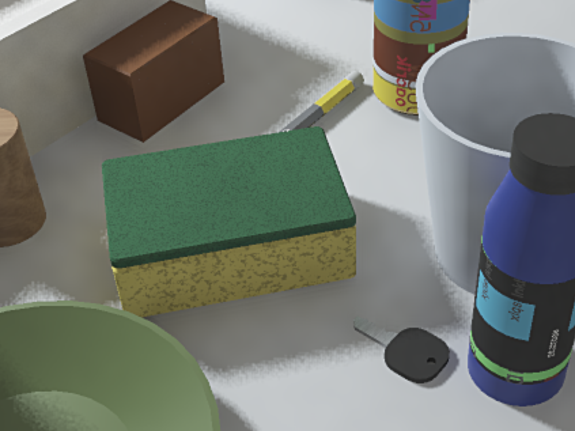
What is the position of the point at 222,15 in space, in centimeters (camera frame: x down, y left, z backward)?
(-13.4, 4.4, -64.0)

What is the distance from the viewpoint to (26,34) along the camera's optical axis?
0.499 meters

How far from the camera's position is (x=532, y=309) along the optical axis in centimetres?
35.6

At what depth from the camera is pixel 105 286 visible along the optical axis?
1.515ft

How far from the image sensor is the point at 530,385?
0.388 meters

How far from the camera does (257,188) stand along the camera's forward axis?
1.466ft

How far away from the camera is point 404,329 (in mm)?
428

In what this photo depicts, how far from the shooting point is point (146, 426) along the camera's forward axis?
0.392 metres

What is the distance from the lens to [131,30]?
0.542 m

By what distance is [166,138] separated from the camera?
54.4 centimetres

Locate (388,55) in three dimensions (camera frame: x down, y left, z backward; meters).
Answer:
(-0.089, -0.056, -0.526)
